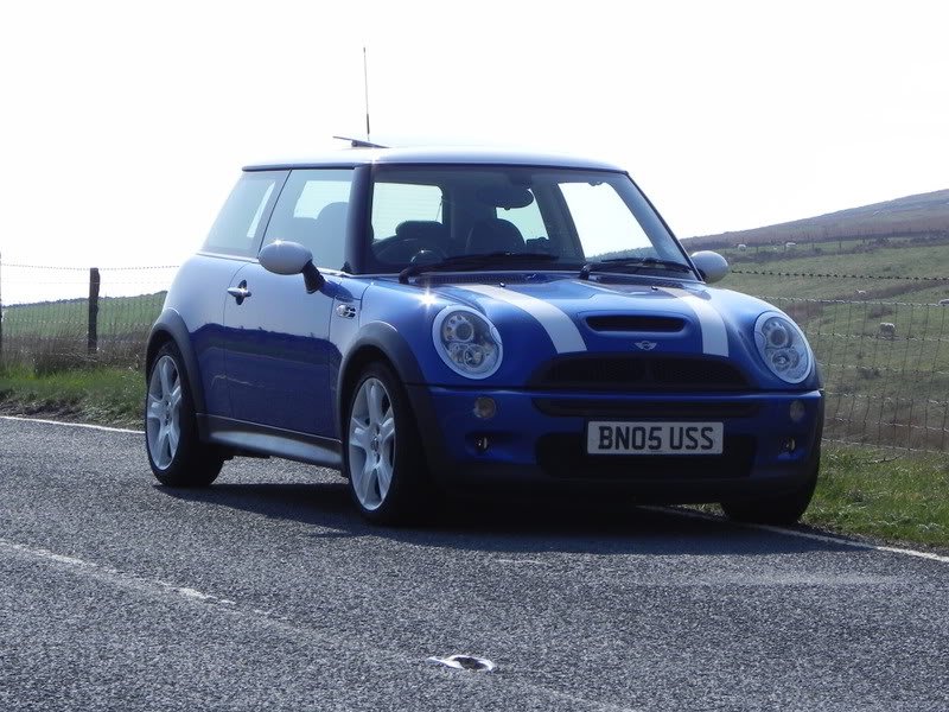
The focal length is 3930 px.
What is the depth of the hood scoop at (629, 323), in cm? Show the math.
Edge pixels: (586, 323), (686, 324)
Actual size ≈ 35.4 cm
Apparent size = √((686 − 586)² + (324 − 323)²) = 100 px
Distance from the camera = focal length × actual size ÷ apparent size = 3930 × 35.4 ÷ 100 = 1391.2 cm
